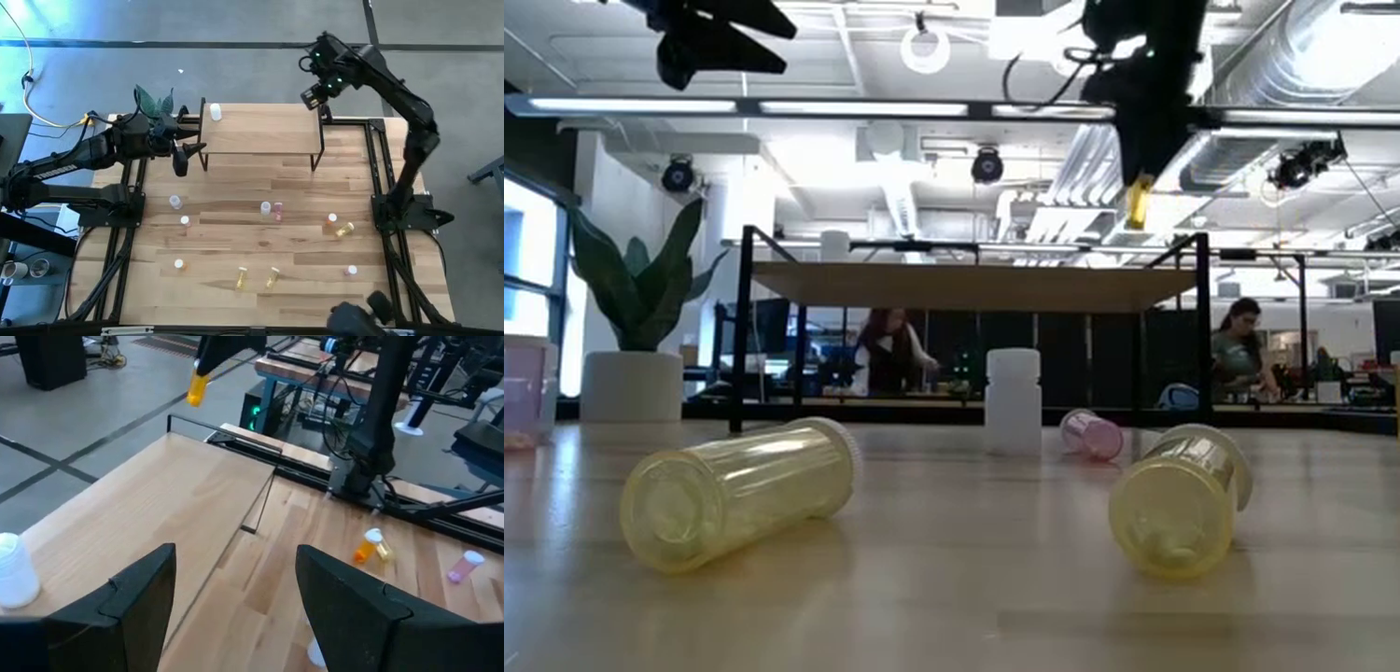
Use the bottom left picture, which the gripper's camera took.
1. left or right of the jaws: the orange bottle at 196,389
Should be left.
2. How far must the jaws travel forward to reach the level of the orange bottle at 196,389?
350 mm or so.
3. What's the image-vertical offset of the orange bottle at 196,389 from the gripper's line in the wrist camera?
That's 66 mm up, gripper frame.
